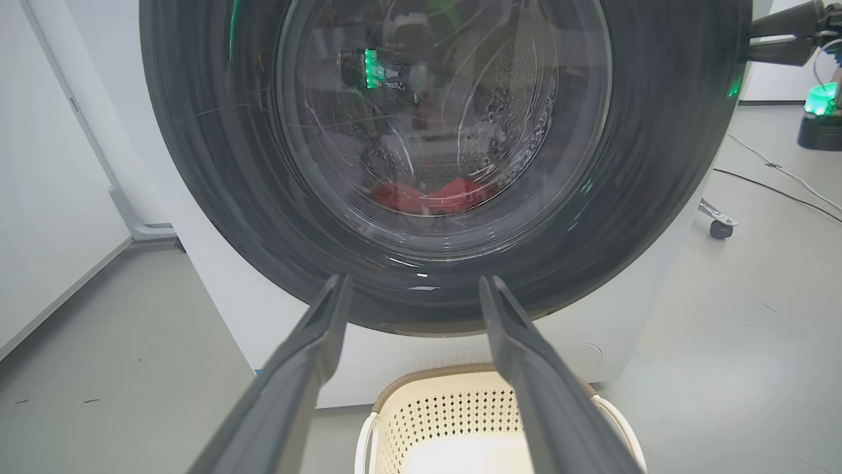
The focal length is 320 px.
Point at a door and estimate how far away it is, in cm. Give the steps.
Position in the image: (216, 198)
Edge pixels: (177, 168), (709, 168)
Size in the image = 709 - 177 = 532 px
Physical size ≈ 44.7 cm
Distance = focal length * physical size / size in the image = 320 * 44.7 / 532 = 26.9 cm
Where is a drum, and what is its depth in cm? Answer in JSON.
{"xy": [519, 85], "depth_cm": 30.7}
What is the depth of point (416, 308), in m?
0.34
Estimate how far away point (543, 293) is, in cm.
33.3
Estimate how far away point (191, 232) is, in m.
0.32
